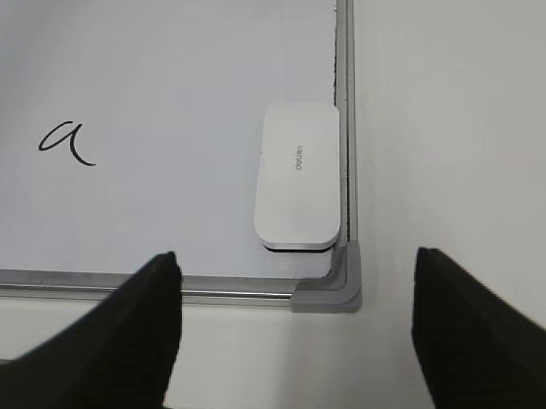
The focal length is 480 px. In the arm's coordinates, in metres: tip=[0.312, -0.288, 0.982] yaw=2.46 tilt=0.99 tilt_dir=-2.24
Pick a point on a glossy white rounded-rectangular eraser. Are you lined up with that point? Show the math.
Glossy white rounded-rectangular eraser: at (297, 178)
Going straight down, the gripper lands at: (299, 406)
Gap right in the image ≈ 0.001 m
Gap up in the image ≈ 0.170 m
Image right, in the arm's axes = (cos(yaw), sin(yaw)) = (cos(2.46), sin(2.46)) = (-0.777, 0.630)
Image up, in the arm's axes = (-sin(yaw), cos(yaw)) = (-0.630, -0.777)
Move = gap right × image right + gap up × image up = 0.001 × (-0.777, 0.630) + 0.170 × (-0.630, -0.777) = (-0.108, -0.131) m
Goal = tip + move = (0.312, -0.288) + (-0.108, -0.131) = (0.204, -0.419) m
Length of the move = √((-0.108)² + (-0.131)²) = 0.170 m
Lined up (within 0.02 m)? 0.170 ≥ 0.02, so no
